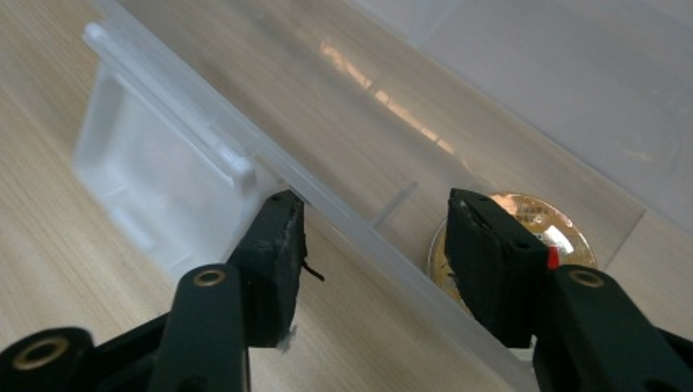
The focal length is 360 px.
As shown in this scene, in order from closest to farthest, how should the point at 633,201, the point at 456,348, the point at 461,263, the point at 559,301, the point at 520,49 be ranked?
the point at 559,301, the point at 461,263, the point at 456,348, the point at 633,201, the point at 520,49

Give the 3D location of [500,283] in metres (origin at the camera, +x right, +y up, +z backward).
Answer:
(0.032, -0.018, -0.072)

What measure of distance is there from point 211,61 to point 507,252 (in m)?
0.19

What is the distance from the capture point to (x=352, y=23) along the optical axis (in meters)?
0.21

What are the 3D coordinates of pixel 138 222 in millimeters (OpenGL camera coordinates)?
(-103, -13, -176)

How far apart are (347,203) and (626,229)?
14.3cm

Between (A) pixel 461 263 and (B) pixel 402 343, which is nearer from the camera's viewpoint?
(A) pixel 461 263

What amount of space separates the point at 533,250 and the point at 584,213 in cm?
14.2

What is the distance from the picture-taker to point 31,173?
0.597 feet

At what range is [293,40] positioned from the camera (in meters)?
0.21

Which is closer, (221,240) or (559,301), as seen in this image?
(559,301)

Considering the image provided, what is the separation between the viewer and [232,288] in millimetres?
65

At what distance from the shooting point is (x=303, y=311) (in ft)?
0.54

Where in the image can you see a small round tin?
[536,234]

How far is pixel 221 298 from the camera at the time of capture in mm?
63

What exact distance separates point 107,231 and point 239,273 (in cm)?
14.2

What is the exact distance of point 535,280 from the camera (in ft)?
0.23

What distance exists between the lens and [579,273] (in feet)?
0.22
